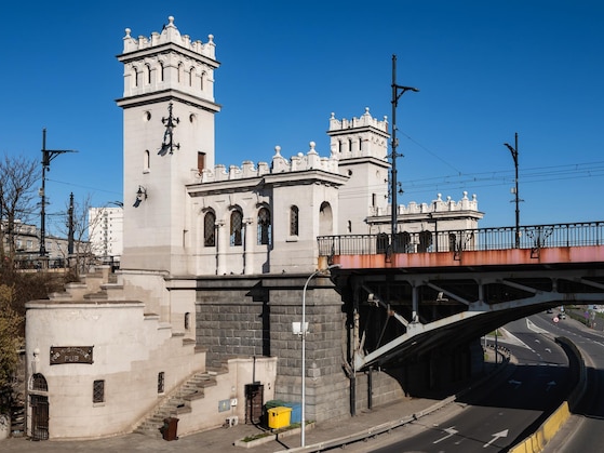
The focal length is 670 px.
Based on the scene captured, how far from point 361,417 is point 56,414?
16447 mm

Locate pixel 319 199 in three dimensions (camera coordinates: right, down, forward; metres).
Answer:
(0.98, -1.52, 37.90)

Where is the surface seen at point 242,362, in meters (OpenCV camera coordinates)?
(-3.20, 7.34, 36.25)

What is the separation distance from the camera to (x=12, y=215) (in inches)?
1950

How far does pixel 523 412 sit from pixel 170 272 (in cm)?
2336

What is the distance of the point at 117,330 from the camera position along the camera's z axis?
108 feet

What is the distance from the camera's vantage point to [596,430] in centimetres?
3509

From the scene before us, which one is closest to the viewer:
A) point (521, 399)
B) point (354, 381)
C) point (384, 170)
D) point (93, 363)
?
point (93, 363)

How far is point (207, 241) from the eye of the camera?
43003mm

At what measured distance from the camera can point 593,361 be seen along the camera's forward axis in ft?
224

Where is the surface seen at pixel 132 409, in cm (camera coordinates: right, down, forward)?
(-835, 899, 3318)

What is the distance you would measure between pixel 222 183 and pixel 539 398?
26.4 m

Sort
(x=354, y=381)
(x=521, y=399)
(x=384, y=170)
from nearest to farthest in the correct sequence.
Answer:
(x=354, y=381) → (x=521, y=399) → (x=384, y=170)

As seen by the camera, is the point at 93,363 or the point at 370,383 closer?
the point at 93,363

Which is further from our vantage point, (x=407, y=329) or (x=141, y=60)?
(x=141, y=60)

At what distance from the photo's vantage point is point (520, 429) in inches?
1416

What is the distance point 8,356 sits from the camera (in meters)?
32.7

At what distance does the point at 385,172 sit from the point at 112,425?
4317 centimetres

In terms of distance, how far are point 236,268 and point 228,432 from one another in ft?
35.6

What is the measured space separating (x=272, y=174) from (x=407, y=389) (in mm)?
18083

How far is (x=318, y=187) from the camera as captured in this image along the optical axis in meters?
37.7

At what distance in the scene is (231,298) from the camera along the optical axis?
132 ft
